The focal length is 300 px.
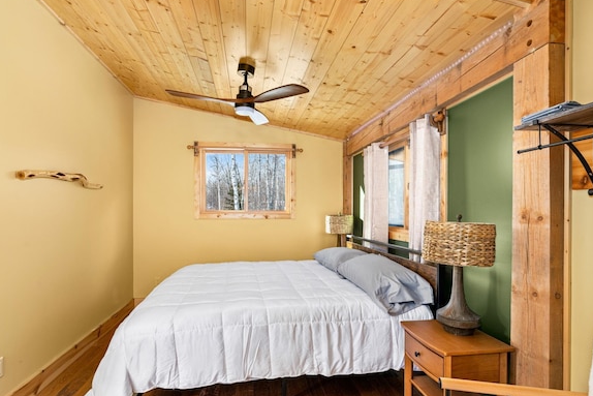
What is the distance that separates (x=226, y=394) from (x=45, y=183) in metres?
2.18

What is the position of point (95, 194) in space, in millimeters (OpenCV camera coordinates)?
(-2145, -30, 3100)

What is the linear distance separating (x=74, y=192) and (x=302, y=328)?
2441 mm

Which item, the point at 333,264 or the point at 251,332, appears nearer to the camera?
the point at 251,332

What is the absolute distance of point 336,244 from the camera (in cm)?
445

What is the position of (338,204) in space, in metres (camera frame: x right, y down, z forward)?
(0.63, 0.10, 4.51)

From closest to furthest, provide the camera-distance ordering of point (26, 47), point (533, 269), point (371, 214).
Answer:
point (533, 269), point (26, 47), point (371, 214)

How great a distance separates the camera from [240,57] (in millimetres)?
2575

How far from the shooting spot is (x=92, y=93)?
10.0 feet

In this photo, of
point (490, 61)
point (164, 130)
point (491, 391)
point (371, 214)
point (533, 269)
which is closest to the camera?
point (491, 391)

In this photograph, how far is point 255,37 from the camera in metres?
2.23

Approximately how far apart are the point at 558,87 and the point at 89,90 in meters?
3.75

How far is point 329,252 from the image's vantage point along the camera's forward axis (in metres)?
3.19

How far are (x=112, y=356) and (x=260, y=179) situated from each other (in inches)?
119

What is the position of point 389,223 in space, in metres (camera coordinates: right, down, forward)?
(1.03, 0.29, 3.30)

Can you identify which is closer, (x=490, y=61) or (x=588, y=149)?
(x=588, y=149)

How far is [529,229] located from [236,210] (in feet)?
11.4

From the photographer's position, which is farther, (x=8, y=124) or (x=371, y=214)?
(x=371, y=214)

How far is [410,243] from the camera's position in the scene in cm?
253

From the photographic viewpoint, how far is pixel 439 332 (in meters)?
1.77

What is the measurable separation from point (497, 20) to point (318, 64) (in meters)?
1.21

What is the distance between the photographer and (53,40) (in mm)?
2458

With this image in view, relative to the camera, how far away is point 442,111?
232 cm
